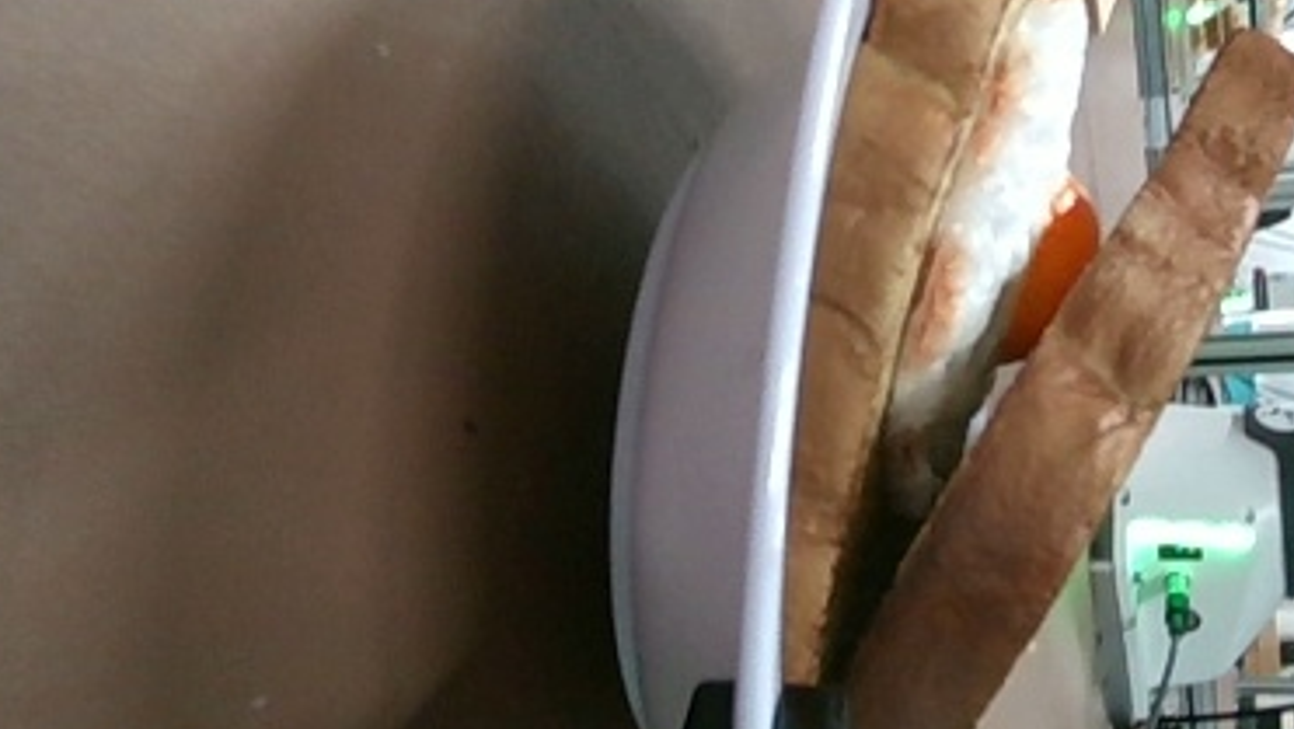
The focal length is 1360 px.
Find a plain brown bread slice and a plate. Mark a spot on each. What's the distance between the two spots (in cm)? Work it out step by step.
Plain brown bread slice: at (999, 545), depth ≈ 16.1 cm
Plate: at (713, 367), depth ≈ 14.9 cm
Offset across the image ≈ 3.9 cm
Depth offset = 16.1 − 14.9 = 1.2 cm
Straight-line distance = √(offset across the image² + depth offset²) = √(3.9² + 1.2²) = 4.1 cm
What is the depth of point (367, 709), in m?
0.154
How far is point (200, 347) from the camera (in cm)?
13.3
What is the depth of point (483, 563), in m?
0.177
